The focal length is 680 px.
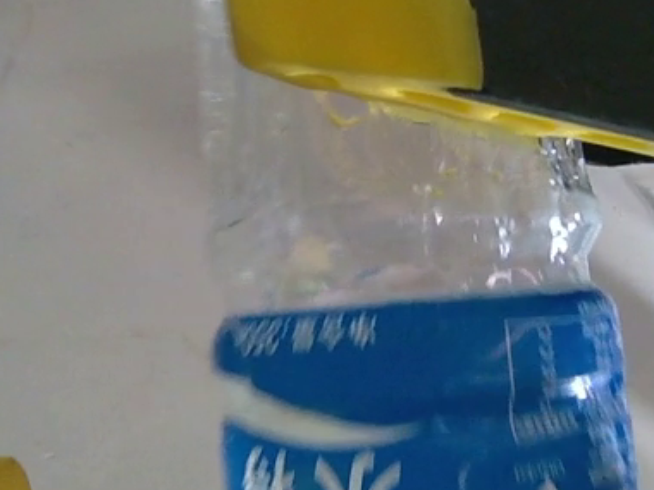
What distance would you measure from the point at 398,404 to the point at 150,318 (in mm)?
187

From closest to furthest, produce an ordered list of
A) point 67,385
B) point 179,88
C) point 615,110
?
point 615,110 → point 67,385 → point 179,88

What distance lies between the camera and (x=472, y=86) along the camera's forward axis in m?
0.077

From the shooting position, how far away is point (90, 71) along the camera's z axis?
0.322 m

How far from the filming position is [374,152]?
0.096 m

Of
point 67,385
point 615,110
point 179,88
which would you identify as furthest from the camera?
point 179,88

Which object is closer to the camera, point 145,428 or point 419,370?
point 419,370

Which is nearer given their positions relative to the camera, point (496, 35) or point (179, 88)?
point (496, 35)

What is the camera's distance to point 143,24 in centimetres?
35.7

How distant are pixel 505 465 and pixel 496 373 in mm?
11

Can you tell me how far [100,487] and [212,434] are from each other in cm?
4.1

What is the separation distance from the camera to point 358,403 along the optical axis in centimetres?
8.6

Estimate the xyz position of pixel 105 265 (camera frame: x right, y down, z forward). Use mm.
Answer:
(-85, 8, 263)

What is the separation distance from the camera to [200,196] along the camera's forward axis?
0.989 feet

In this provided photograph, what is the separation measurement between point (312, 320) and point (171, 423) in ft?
0.532

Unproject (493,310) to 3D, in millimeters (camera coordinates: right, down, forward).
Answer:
(22, 9, 87)

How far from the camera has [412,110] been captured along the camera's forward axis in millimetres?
90

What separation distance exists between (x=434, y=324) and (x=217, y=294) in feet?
0.646

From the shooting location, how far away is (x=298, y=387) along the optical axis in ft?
0.292

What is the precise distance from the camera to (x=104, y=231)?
0.272 m

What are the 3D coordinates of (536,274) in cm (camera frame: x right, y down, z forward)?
(2.9, 0.4, 9.3)

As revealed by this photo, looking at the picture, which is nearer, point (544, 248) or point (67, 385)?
point (544, 248)

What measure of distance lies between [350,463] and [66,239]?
208 mm
